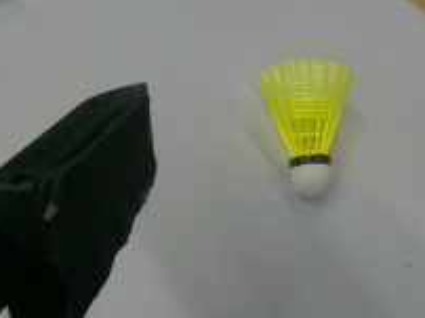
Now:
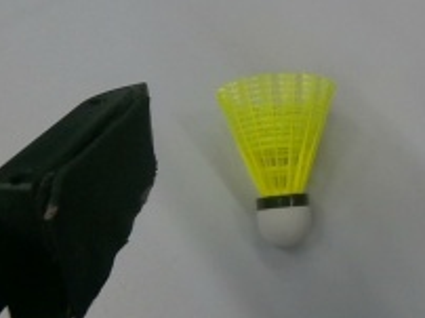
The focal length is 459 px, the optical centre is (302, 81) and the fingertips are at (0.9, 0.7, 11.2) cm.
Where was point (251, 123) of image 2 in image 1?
[289, 97]
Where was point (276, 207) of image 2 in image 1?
[307, 164]
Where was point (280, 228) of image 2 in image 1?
[310, 180]
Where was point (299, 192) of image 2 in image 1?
[325, 154]
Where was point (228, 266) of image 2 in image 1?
[264, 213]
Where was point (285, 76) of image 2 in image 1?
[317, 62]
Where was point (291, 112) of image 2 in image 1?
[321, 90]
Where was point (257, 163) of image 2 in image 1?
[292, 130]
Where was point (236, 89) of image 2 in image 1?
[278, 71]
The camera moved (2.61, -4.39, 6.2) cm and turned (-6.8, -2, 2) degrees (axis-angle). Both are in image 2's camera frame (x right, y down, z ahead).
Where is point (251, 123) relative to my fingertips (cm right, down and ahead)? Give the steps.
In image 1: (289, 97)
Lens distortion: small
With the camera's turn undone = (289, 97) rotated by (6.8, 2, -2) degrees = (305, 43)
Shift in y = 43 - 123 = -80 px
Pixels from centre = 43 - 81 = -38 px
Depth = (focal length * move down - pixels from centre * move ahead) / shift = (459 * (-4.39) - (-38) * 6.2) / (-80) = (-2015.01 - (-235.6)) / (-80) = -1779.41 / (-80) = 22.2 cm
Right of the camera = (x - centre x) * depth / focal length = (251 - 302) * 22.2 / 459 = -2.5 cm
Down from the camera = (y - centre y) * depth / focal length = (123 - 81) * 22.2 / 459 = 2.0 cm
Offset = (right, down, depth) - fingertips = (-2.5, 2.0, 22.2) - (0.9, 0.7, 11.2) = (-3.4, 1.3, 11.0) cm
If I closed now, would that point be between the fingertips? no
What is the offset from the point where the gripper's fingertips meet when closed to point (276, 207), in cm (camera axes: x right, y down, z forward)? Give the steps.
In image 1: (307, 164)
Lens distortion: small
With the camera's turn undone = (307, 164) rotated by (6.8, 2, -2) degrees = (325, 108)
Shift in y = 108 - 207 = -99 px
Pixels from centre = 108 - 81 = 27 px
Depth = (focal length * move down - pixels from centre * move ahead) / shift = (459 * (-4.39) - 27 * 6.2) / (-99) = (-2015.01 - 167.4) / (-99) = -2182.41 / (-99) = 22.0 cm
Right of the camera = (x - centre x) * depth / focal length = (276 - 302) * 22.0 / 459 = -1.2 cm
Down from the camera = (y - centre y) * depth / focal length = (207 - 81) * 22.0 / 459 = 6.0 cm
Offset = (right, down, depth) - fingertips = (-1.2, 6.0, 22.0) - (0.9, 0.7, 11.2) = (-2.1, 5.3, 10.8) cm
If I closed now, would that point be between the fingertips? no
